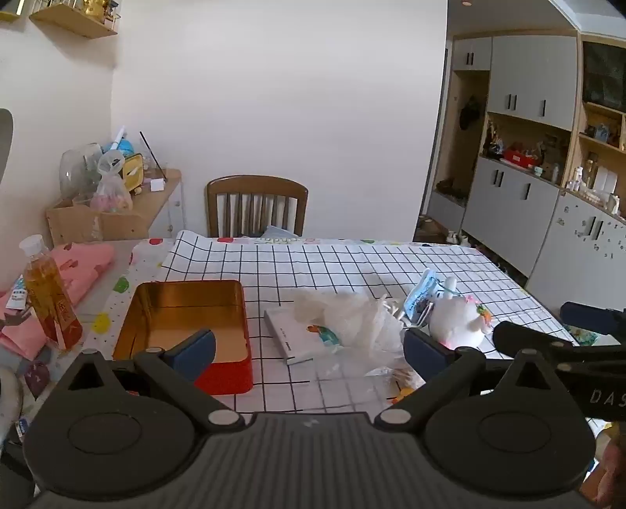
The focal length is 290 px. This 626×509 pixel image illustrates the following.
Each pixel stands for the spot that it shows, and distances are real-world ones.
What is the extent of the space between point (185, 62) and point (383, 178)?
3.723 ft

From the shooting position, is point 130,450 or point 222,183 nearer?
point 130,450

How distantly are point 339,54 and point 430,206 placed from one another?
2496mm

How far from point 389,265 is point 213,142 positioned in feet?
3.159

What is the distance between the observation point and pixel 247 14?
92.2 centimetres

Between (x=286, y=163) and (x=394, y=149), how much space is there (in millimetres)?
570

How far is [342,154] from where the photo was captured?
136.0 centimetres

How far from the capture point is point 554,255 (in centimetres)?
166.2

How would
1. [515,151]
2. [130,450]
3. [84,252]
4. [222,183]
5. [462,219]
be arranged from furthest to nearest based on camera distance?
[462,219] → [515,151] → [222,183] → [84,252] → [130,450]

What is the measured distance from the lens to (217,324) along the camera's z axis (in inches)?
18.32

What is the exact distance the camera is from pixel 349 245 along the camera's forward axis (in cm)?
77.8

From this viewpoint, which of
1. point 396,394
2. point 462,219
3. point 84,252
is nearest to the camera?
point 396,394

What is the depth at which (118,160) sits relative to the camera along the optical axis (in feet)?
1.914

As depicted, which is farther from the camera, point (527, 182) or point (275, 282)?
point (527, 182)

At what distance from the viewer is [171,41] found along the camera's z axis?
0.901 metres

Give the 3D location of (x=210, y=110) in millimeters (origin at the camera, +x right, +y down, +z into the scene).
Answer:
(-439, -664, 1114)

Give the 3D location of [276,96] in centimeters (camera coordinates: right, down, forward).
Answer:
(-15.2, -73.5, 115.3)

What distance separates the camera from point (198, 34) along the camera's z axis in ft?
3.019

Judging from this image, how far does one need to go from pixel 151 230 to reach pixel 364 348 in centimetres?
66.6

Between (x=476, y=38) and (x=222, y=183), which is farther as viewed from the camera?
(x=476, y=38)

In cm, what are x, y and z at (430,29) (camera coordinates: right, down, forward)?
(63.8, -122.6, 108.7)

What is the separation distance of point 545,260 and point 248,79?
236.3cm

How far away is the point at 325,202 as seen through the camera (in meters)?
1.462
